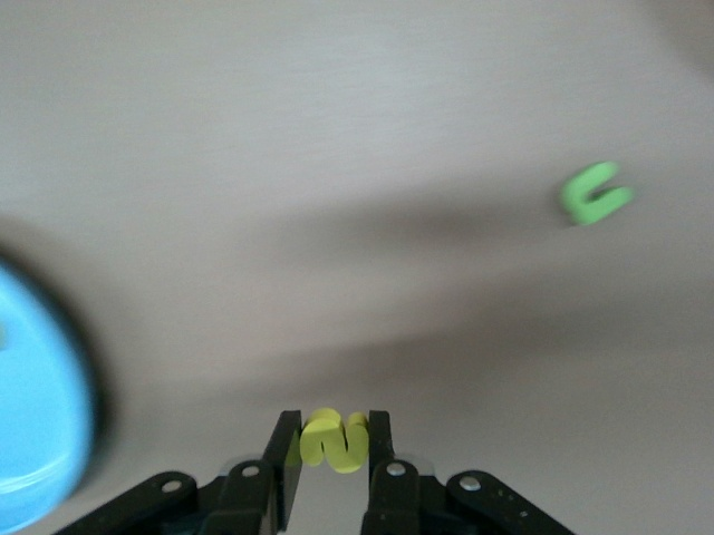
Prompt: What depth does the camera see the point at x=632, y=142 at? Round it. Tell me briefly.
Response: I'd estimate 20 cm.

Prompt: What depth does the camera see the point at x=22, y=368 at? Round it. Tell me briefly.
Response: I'd estimate 25 cm.

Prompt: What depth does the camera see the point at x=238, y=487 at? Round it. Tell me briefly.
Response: I'd estimate 11 cm.

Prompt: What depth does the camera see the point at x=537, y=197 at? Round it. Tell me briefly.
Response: I'd estimate 21 cm.

